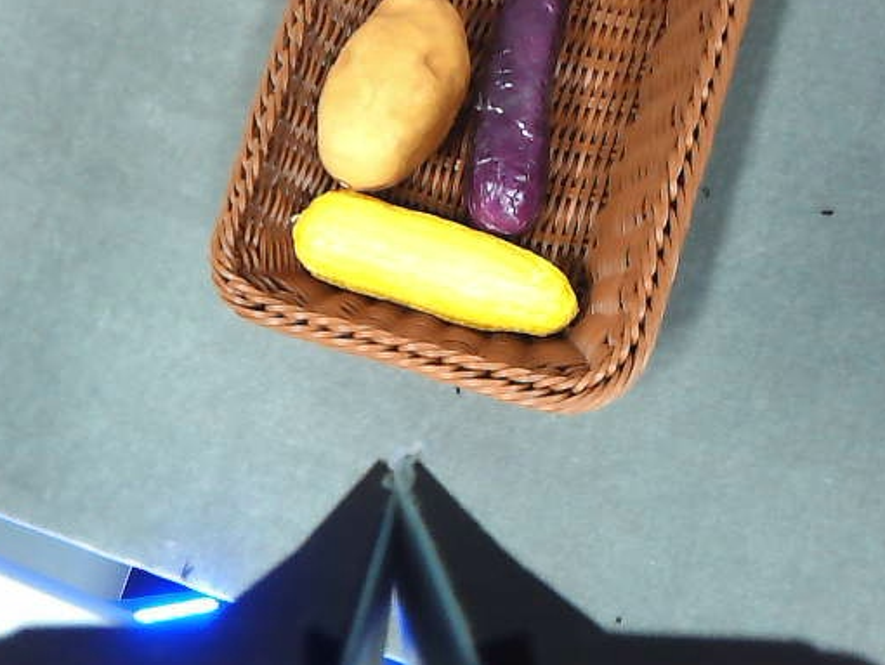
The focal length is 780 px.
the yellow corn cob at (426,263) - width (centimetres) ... 4.0
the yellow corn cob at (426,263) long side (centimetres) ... 13.0
